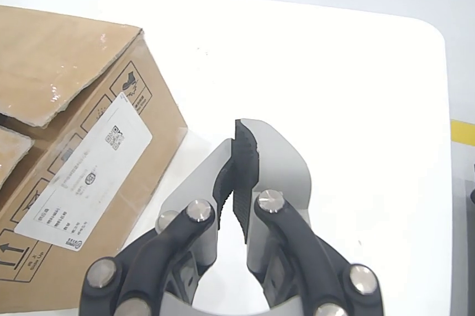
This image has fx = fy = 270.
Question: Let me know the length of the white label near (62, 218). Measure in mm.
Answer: 124 millimetres

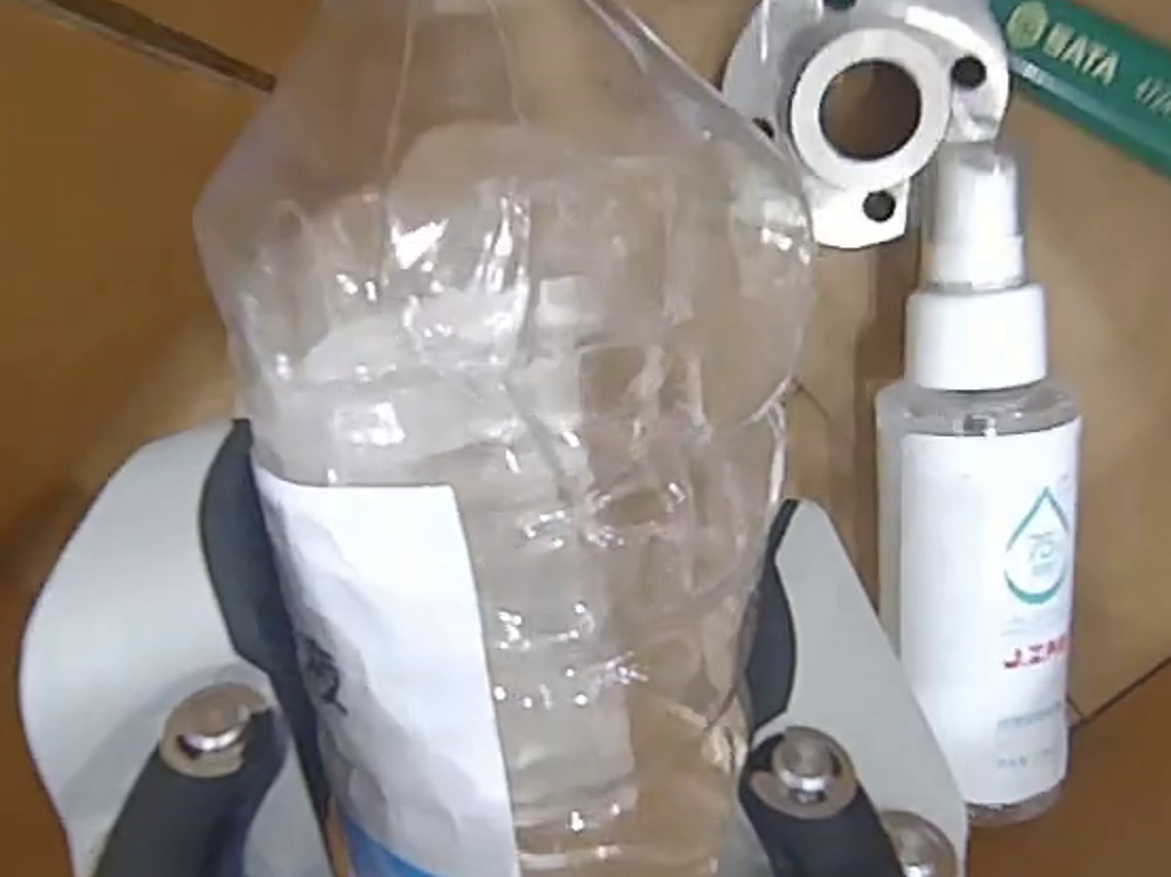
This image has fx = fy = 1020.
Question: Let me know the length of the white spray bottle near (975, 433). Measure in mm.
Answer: 143 millimetres

